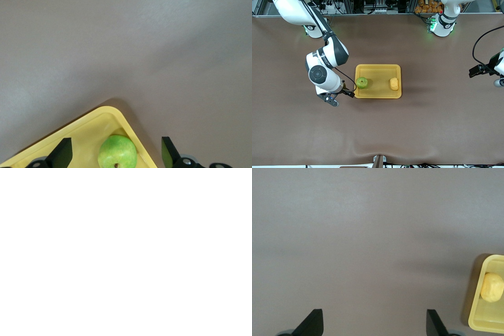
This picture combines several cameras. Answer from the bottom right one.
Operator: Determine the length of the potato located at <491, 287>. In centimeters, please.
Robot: around 8.9 cm
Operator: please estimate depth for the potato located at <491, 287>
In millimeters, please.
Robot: around 524 mm
